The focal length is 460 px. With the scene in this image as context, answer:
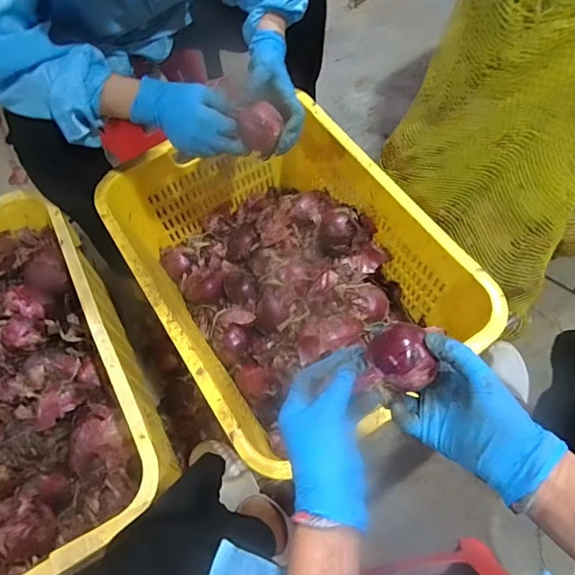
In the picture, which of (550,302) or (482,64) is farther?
(550,302)

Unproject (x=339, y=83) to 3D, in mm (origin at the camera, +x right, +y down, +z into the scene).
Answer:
(146, -576, 1285)

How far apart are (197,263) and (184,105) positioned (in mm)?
435

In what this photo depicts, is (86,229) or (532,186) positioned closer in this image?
(532,186)

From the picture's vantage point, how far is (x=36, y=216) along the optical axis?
84.9 cm

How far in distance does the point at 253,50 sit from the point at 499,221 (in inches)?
18.12

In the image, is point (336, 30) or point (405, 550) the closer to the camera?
point (405, 550)

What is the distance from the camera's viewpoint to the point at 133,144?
1075 mm

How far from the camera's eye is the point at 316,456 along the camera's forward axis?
14.11 inches

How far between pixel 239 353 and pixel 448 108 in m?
0.56

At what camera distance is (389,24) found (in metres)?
1.40

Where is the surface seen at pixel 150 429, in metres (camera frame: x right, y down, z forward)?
(-0.230, 0.238, 0.764)

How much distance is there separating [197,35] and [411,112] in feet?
1.37

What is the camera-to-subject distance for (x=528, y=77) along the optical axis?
2.039 feet

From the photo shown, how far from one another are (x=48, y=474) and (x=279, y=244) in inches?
22.99

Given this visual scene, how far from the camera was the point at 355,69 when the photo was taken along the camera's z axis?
1330 millimetres

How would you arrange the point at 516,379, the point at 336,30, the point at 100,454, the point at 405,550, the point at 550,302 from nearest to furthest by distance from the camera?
1. the point at 100,454
2. the point at 405,550
3. the point at 516,379
4. the point at 550,302
5. the point at 336,30

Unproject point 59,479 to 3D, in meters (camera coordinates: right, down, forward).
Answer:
(-0.351, 0.295, 0.702)

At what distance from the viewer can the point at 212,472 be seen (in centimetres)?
68.0

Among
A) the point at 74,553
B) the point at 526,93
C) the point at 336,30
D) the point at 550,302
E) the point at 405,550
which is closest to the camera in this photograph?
the point at 74,553

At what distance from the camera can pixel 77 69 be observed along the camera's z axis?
0.57 m

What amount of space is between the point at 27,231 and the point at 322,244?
55.3 centimetres

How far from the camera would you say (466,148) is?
71.3 cm
